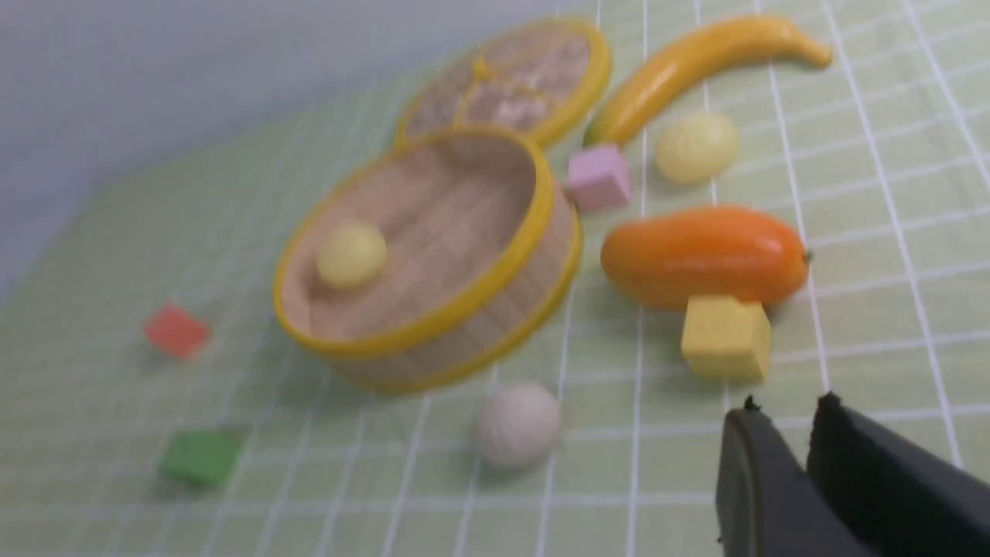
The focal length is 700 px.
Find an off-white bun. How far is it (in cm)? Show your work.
Location: (517, 423)
Opposite edges: (518, 383), (518, 470)
Apparent size = 470 - 383 = 87 px
Physical size ≈ 4.9 cm
Depth = focal length * physical size / apparent size = 700 * 4.9 / 87 = 39.4 cm
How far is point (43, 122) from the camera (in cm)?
99.5
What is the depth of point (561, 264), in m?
0.468
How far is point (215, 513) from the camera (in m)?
0.518
